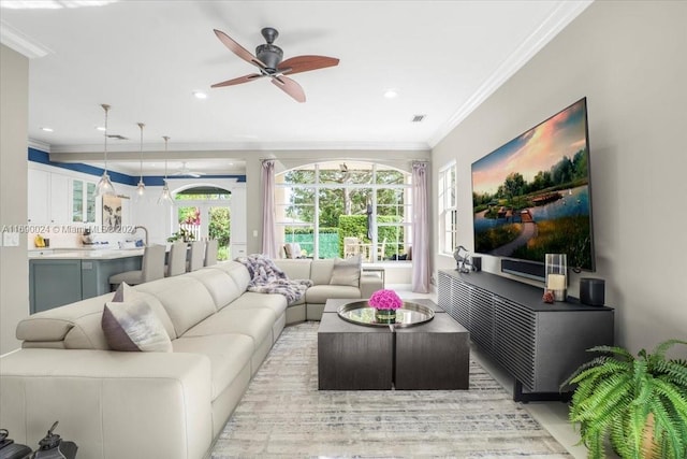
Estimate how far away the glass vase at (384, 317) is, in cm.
284.9
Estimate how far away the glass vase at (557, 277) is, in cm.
228.3
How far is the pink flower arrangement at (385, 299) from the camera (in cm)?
281.1
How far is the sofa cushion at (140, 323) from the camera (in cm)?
171.7
